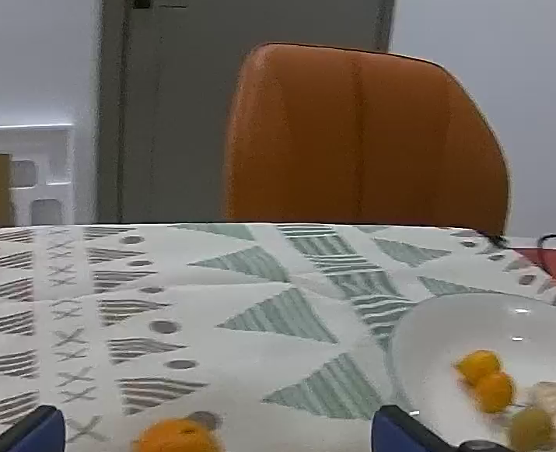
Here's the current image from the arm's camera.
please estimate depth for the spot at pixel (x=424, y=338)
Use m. 0.351 m
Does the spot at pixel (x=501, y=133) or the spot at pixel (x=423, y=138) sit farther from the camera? The spot at pixel (x=501, y=133)
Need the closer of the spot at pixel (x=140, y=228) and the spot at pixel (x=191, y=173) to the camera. The spot at pixel (x=140, y=228)
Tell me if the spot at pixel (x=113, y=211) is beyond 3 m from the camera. No
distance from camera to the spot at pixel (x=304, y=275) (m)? 0.459 m
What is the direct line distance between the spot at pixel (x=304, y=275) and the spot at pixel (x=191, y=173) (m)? 1.345 m
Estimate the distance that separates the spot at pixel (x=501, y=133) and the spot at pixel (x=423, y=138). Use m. 0.543 m
